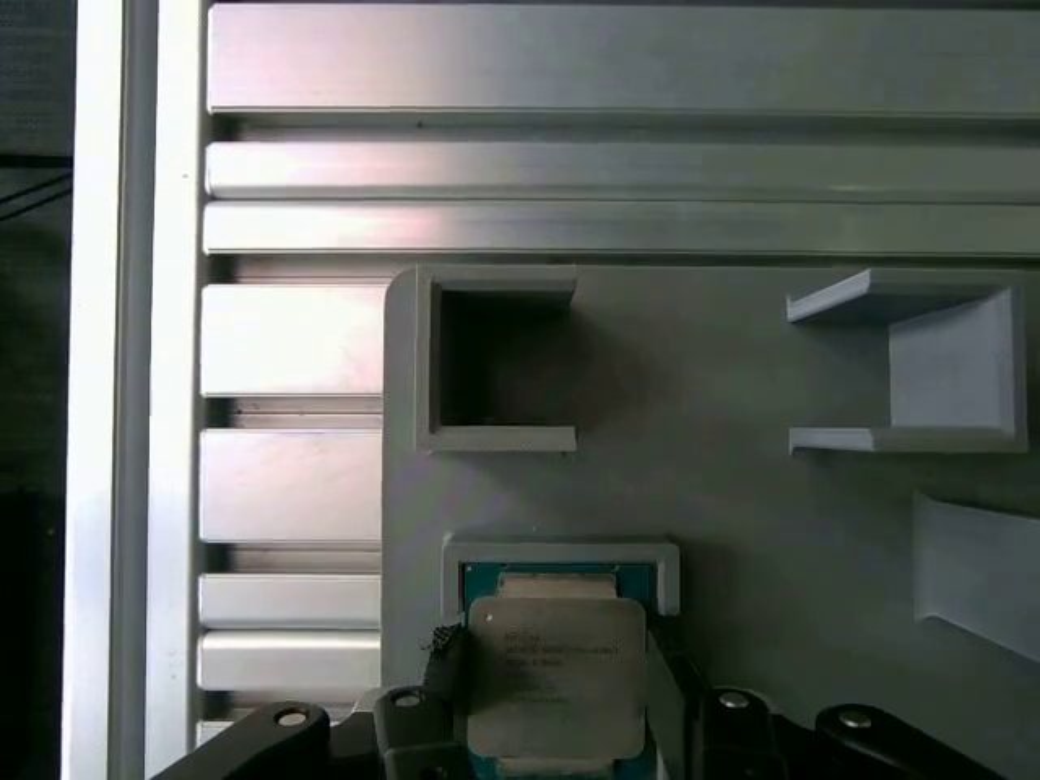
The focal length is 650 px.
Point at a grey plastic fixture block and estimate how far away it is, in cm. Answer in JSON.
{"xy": [954, 325], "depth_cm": 14.6}
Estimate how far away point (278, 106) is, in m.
0.18
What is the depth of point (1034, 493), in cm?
17.0
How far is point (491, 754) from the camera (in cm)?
15.1
